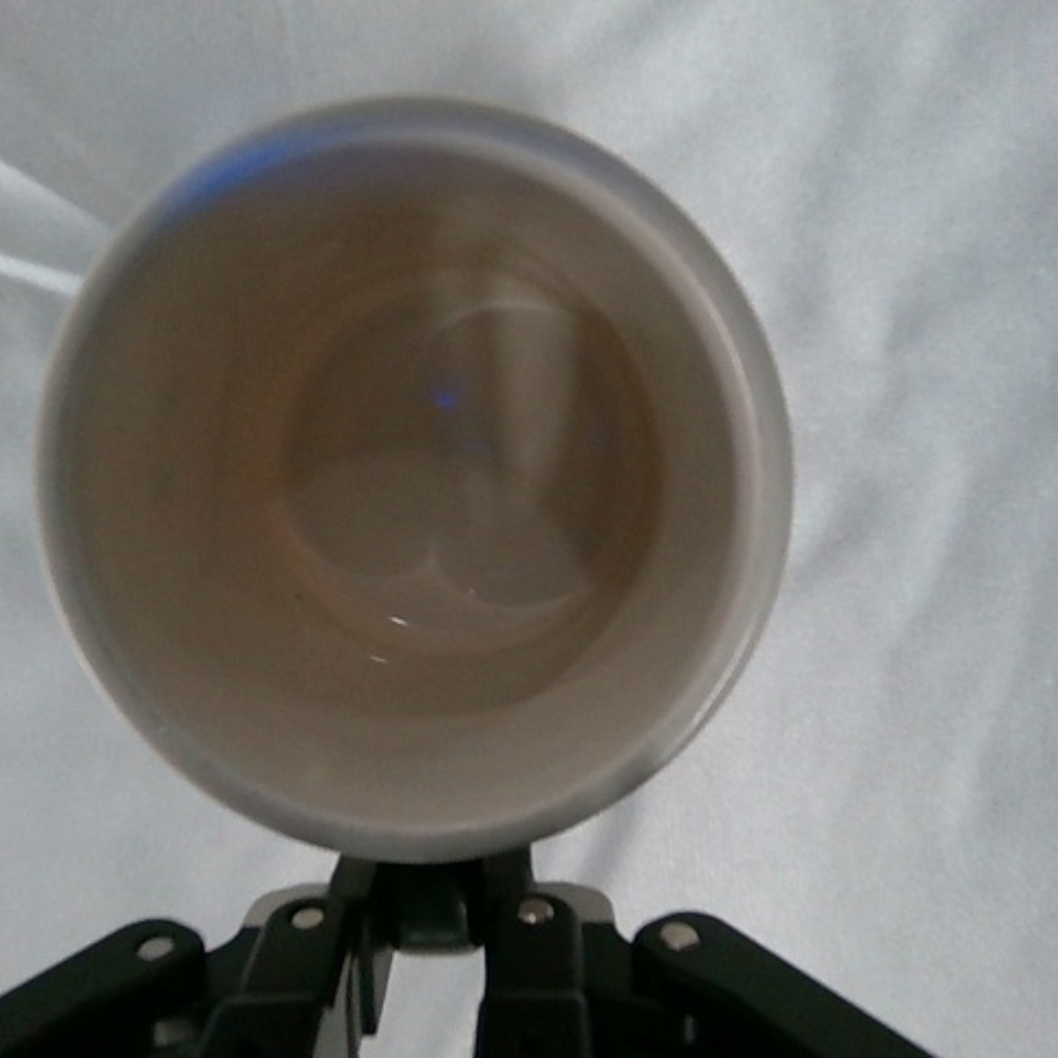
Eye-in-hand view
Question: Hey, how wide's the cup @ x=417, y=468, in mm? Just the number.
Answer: 100

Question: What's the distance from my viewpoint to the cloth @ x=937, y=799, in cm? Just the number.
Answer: 22.7

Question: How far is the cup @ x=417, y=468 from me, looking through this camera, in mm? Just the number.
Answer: 184

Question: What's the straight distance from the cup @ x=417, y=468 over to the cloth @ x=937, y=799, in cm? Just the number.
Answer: 16.6

